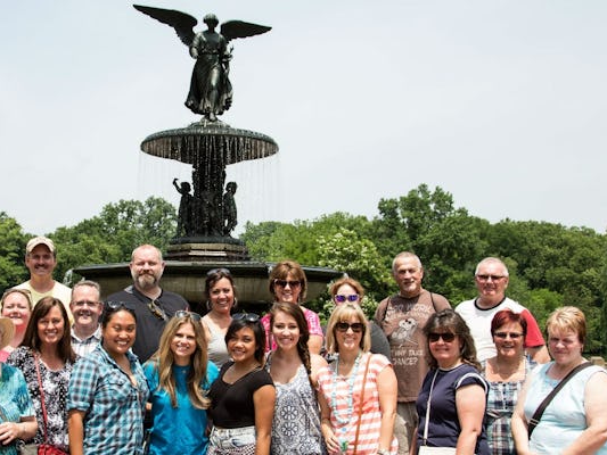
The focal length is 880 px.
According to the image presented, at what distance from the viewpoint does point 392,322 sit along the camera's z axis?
237 inches

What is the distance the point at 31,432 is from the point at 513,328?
8.29ft

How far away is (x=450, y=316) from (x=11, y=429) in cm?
225

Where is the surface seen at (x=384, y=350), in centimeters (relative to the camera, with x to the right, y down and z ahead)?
(48, 74, 536)

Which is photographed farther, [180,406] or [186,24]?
[186,24]

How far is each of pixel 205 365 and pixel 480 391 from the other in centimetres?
137

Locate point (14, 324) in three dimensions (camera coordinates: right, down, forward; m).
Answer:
(-1.61, 0.54, 4.78)

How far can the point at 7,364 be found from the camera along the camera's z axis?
14.0 ft

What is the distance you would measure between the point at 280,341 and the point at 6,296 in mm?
1648

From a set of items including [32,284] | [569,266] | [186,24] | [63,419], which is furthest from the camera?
[569,266]

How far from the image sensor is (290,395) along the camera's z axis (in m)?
4.67

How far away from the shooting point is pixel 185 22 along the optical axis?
16912 mm

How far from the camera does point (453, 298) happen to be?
53.1 meters

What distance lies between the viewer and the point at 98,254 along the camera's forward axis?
245 ft

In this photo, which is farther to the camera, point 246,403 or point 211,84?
point 211,84

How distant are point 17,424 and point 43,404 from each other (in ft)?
0.71

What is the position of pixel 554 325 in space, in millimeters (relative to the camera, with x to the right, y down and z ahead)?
(1180, 468, 4372)

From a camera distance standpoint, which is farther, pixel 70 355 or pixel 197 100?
pixel 197 100

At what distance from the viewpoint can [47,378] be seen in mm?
4393

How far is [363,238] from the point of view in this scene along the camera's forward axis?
53.9 meters

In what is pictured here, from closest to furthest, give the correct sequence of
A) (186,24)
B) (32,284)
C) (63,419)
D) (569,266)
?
(63,419) < (32,284) < (186,24) < (569,266)

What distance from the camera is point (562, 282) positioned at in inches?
3149

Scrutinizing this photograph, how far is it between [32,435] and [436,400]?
201 cm
